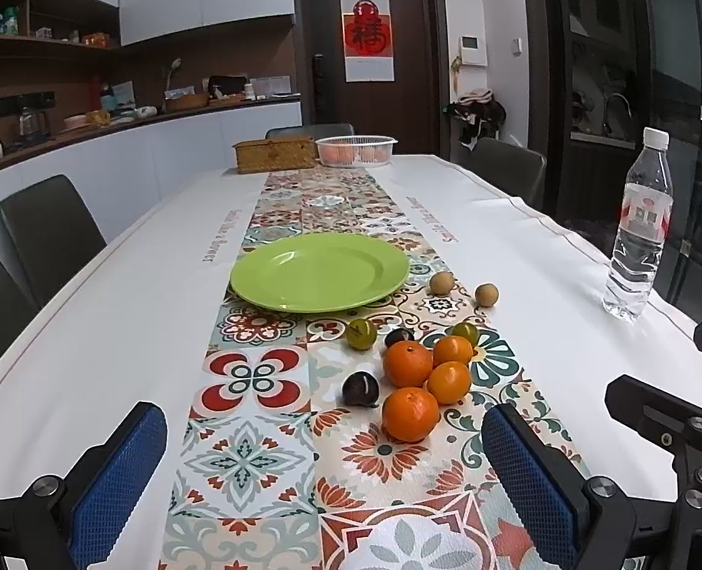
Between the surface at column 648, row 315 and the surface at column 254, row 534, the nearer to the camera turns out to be the surface at column 254, row 534.
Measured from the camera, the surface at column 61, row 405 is 27.5 centimetres away.
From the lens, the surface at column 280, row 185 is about 97.4 centimetres away.
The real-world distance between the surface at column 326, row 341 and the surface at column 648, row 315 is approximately 40.6 centimetres.
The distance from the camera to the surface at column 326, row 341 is 36.9 centimetres.
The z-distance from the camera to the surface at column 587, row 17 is 173.7 centimetres.
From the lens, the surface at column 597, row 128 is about 233.9 centimetres away.
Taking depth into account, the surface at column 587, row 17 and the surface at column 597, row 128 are 89.1 centimetres apart.
